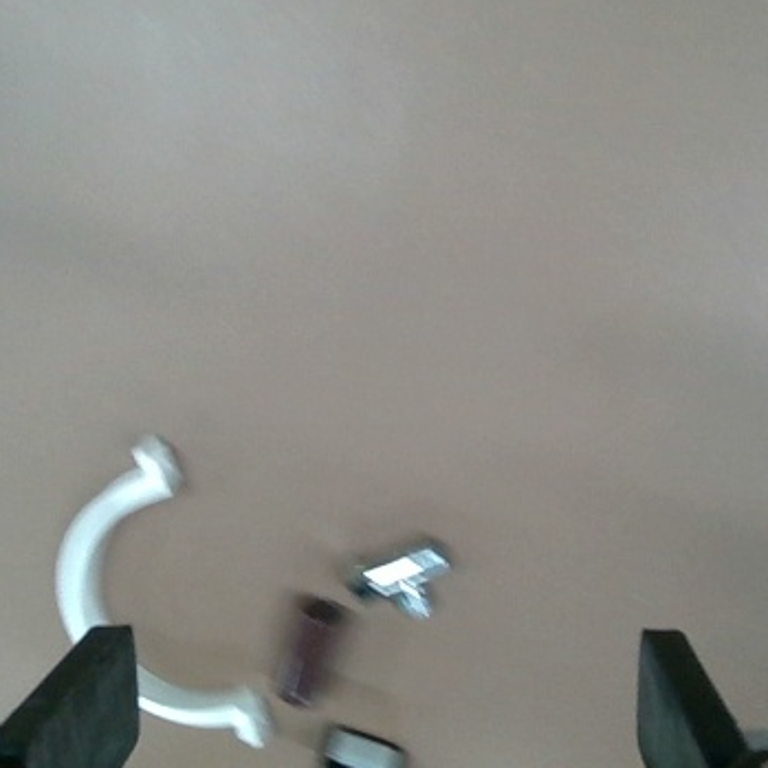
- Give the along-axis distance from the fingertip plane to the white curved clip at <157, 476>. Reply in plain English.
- The white curved clip at <157, 476> lies ahead of the gripper tips, along the gripper axis, by 34 centimetres.
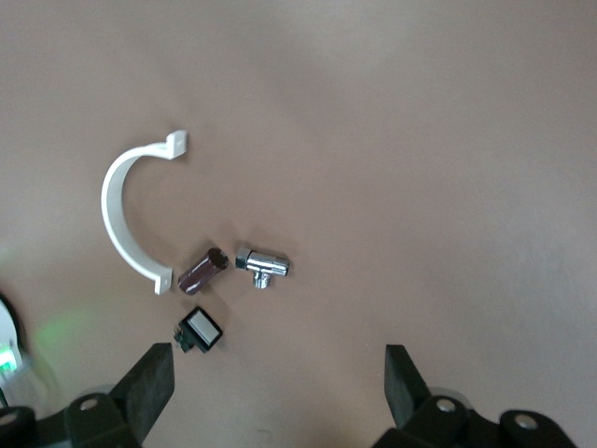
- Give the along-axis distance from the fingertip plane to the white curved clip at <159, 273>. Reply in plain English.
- The white curved clip at <159, 273> lies ahead of the gripper tips, along the gripper axis, by 28 centimetres.
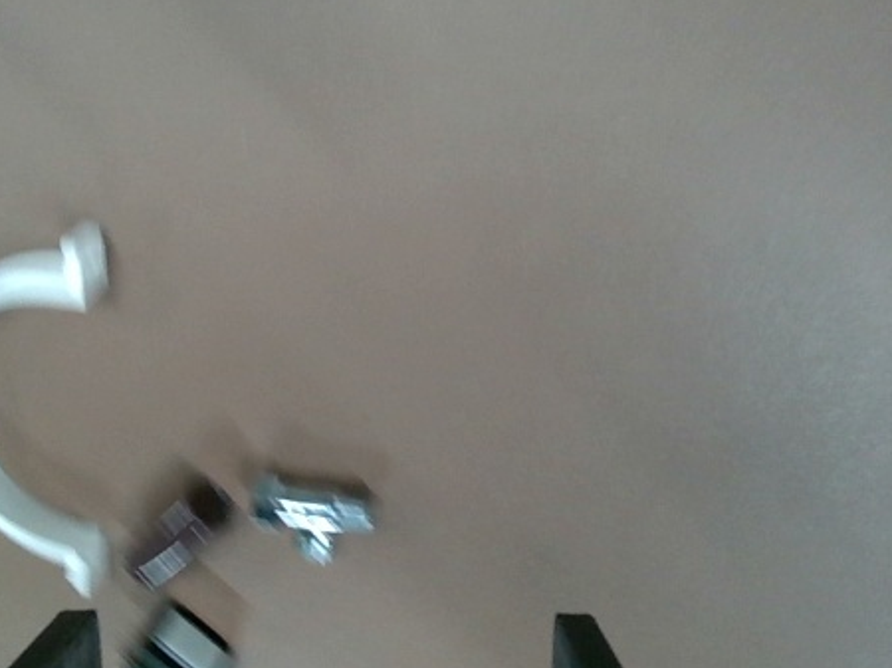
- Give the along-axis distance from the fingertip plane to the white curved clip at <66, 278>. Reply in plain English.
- The white curved clip at <66, 278> lies ahead of the gripper tips, along the gripper axis, by 19 centimetres.
